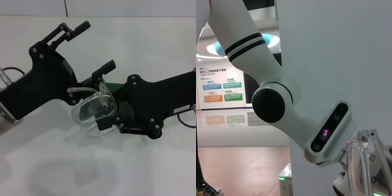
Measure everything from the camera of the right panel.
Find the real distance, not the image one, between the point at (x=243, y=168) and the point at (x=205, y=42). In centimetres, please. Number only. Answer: 329
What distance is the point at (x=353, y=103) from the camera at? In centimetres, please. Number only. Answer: 70
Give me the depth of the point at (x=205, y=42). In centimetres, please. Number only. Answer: 527
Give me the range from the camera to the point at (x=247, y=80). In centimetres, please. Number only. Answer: 548
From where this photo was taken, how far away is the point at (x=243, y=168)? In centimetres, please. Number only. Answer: 297
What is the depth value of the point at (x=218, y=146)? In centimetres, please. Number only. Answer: 379
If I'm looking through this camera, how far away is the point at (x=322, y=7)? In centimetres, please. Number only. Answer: 69
